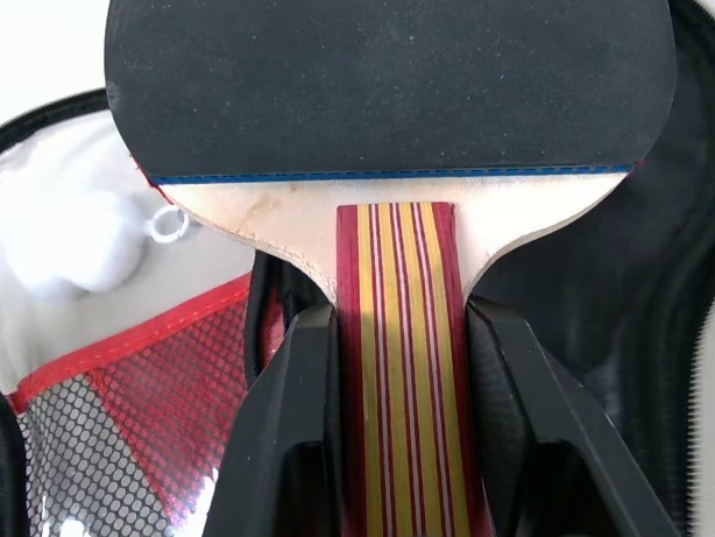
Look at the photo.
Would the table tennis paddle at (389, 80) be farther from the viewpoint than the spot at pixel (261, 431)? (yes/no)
Yes
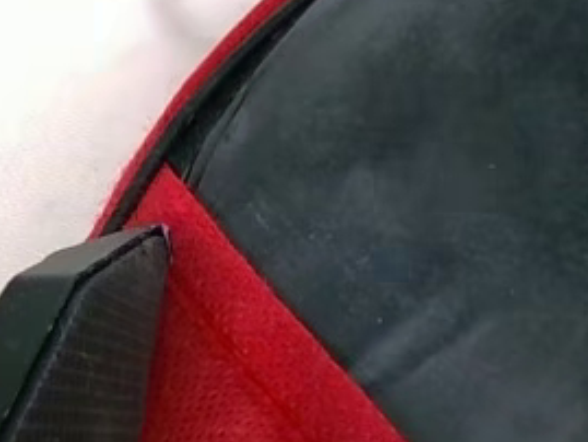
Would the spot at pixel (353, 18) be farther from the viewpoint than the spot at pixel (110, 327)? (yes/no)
Yes
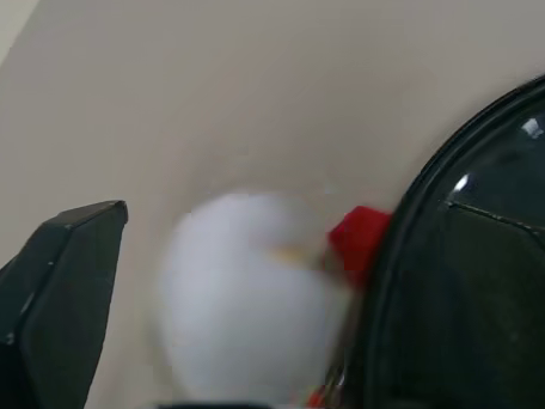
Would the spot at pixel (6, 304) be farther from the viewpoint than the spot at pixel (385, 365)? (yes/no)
No
